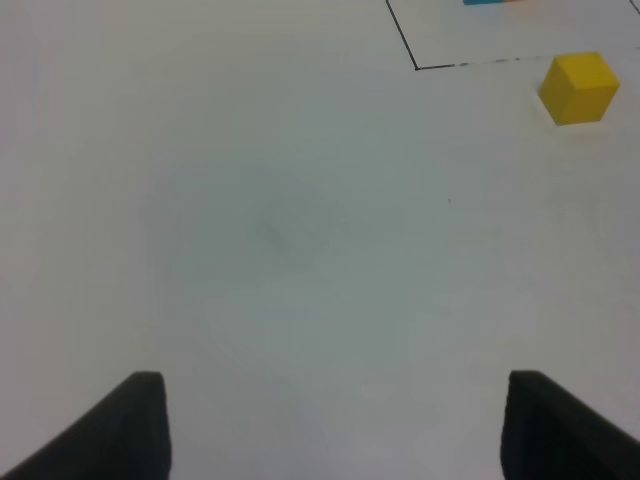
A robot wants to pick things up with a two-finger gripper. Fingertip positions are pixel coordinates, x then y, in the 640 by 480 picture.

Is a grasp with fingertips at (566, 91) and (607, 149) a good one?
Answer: No

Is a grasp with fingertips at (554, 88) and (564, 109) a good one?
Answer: No

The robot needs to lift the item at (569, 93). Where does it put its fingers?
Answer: [[542, 72], [577, 128]]

